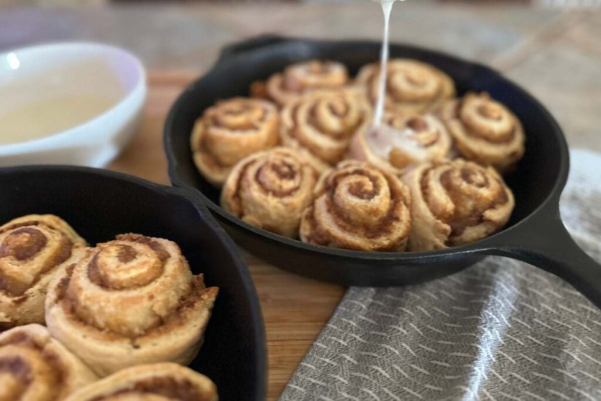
Q1. Camera distance of the skillet handle at column 249, row 45?
Options: 13.7 inches | 26.8 inches | 52.6 inches | 103.0 inches
A1. 26.8 inches

